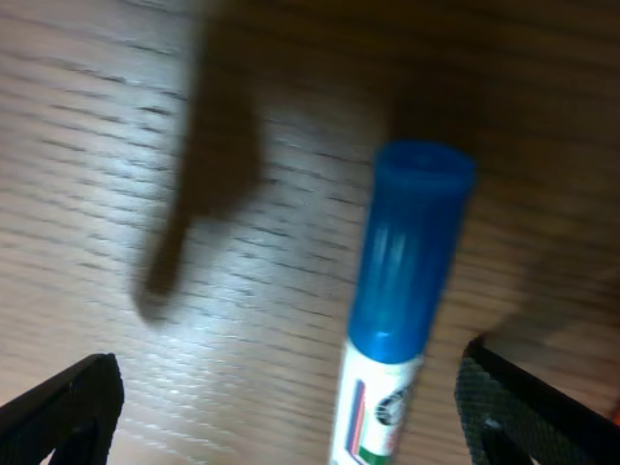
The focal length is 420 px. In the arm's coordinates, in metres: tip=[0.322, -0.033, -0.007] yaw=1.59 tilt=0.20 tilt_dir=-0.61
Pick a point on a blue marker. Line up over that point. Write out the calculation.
Blue marker: at (424, 172)
Going straight down, the gripper lands at: (290, 350)
Gap right in the image ≈ 0.020 m
Gap up in the image ≈ 0.056 m
Image right, in the arm's axes = (cos(yaw), sin(yaw)) = (cos(1.59), sin(1.59)) = (-0.019, 1.000)
Image up, in the arm's axes = (-sin(yaw), cos(yaw)) = (-1.000, -0.019)
Move = gap right × image right + gap up × image up = 0.020 × (-0.019, 1.000) + 0.056 × (-1.000, -0.019) = (-0.056, 0.019) m
Goal = tip + move = (0.322, -0.033) + (-0.056, 0.019) = (0.266, -0.014) m
Length of the move = √((-0.056)² + 0.019²) = 0.059 m
Lined up already (within 0.02 m)? 0.059 ≥ 0.02, so no
